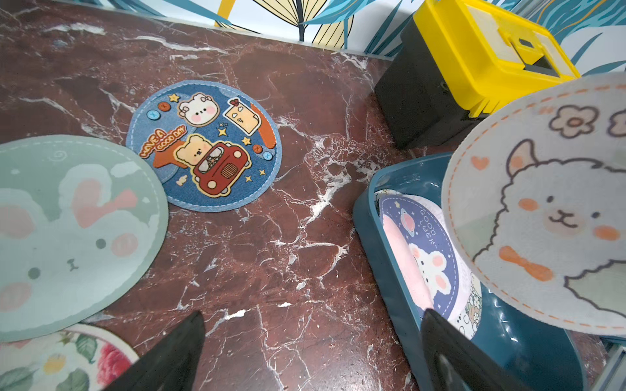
[request] How much up-down offset separates the denim-blue coaster at 202,145 from the TCP's approach line in the tool frame? In millimeters, please. Roughly is fine. Spell it out.
[reply] thirteen millimetres up
[request] For alignment with the denim-blue coaster at 202,145, would you move the gripper left or right?
[reply] left
[request] Looking at this frame, how far are the fingertips from the mint coaster at 74,233? In millimeters, please. Roughly is fine. Spell it out.
[reply] two hundred fifty-one millimetres
[request] Question for the scene: gripper goes 400 millimetres ahead in its facing direction — is the denim-blue coaster at 202,145 still beyond it? (Y/N)
[reply] N
